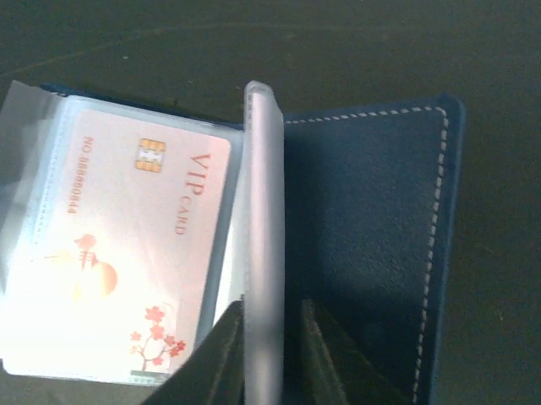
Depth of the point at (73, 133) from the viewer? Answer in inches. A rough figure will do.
The depth is 5 in.
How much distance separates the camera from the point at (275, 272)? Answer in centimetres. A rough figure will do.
I'd say 9 cm.
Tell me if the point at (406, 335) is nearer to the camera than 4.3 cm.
No
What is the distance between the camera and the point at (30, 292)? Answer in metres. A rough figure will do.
It's 0.11 m away.
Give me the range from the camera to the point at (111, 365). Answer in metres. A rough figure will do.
Depth: 0.11 m.
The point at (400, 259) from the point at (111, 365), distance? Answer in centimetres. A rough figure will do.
10 cm
